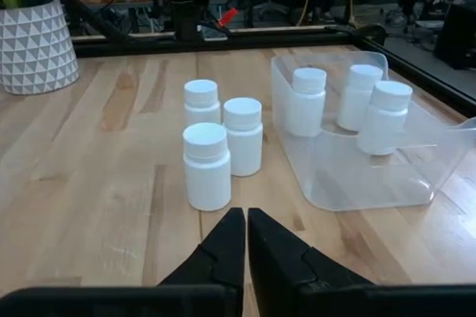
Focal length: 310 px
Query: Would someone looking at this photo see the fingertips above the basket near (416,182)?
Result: No
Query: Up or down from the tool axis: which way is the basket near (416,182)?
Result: Down
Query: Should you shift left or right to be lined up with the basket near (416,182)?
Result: Right
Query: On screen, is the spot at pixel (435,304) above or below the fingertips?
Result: Below
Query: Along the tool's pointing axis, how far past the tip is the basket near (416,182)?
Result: 14.2 centimetres
